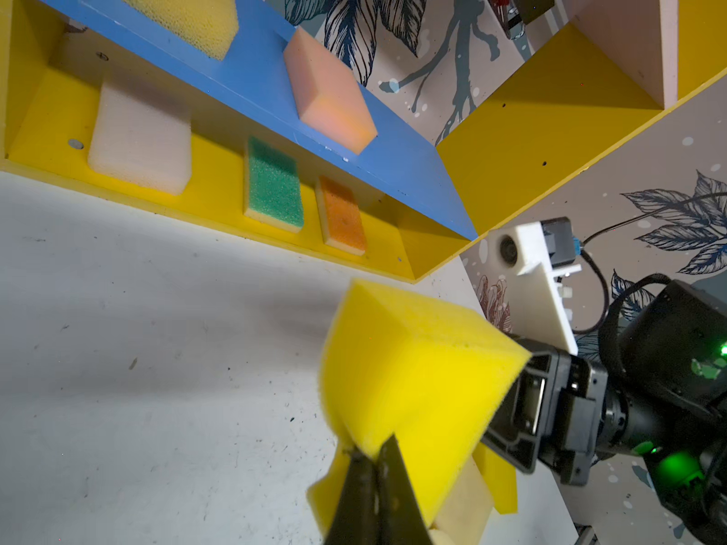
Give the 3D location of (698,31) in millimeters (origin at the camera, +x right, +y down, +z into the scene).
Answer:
(377, -254, 326)

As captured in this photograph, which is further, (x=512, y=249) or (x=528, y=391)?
(x=512, y=249)

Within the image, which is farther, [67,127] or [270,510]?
[67,127]

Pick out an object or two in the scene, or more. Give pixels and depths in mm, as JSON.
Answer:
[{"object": "white sponge", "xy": [140, 136], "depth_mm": 276}]

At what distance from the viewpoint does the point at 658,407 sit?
20.4 centimetres

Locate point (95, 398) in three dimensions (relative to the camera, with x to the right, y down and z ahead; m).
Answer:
(-0.174, 0.076, 0.207)

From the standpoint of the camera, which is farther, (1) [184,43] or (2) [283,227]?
(2) [283,227]

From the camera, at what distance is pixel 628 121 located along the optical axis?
36.0cm

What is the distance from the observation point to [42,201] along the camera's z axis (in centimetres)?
23.9

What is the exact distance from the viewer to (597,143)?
0.380 meters

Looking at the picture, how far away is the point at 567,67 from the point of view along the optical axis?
421 millimetres

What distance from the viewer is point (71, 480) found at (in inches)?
7.23

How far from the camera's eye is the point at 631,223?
1.983ft

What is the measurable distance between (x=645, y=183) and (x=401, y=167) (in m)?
0.563

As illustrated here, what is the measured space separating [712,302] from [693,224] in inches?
21.20

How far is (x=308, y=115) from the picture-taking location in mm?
263

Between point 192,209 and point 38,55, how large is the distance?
144 millimetres

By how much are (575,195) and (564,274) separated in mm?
625
